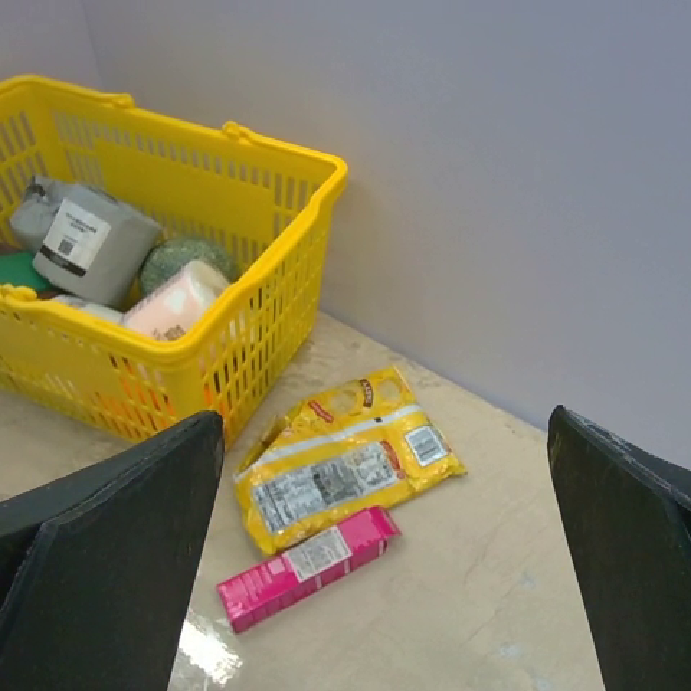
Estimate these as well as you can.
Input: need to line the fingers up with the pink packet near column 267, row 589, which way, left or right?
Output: Left
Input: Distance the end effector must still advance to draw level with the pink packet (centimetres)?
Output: About 7.8 cm
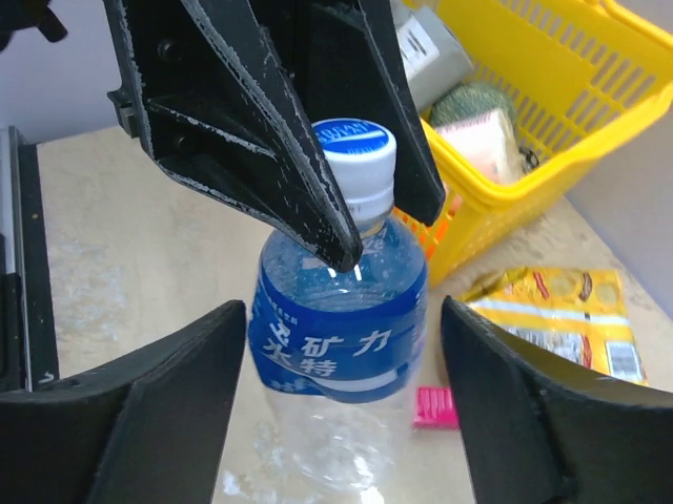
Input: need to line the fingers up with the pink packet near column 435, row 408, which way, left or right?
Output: Right
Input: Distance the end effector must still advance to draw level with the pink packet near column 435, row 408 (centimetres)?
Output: About 6.8 cm
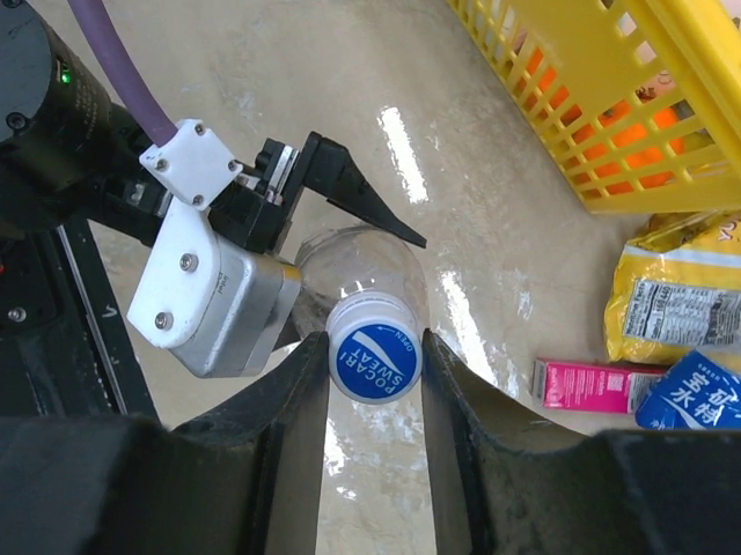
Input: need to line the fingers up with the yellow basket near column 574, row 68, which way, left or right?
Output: Right
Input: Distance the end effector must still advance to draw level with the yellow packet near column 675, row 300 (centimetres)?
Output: About 13.5 cm
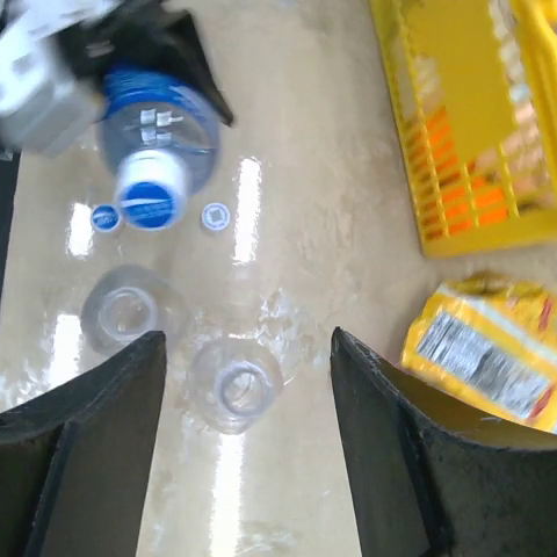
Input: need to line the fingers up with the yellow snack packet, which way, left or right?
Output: Right
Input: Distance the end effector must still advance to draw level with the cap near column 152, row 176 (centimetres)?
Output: About 8.0 cm
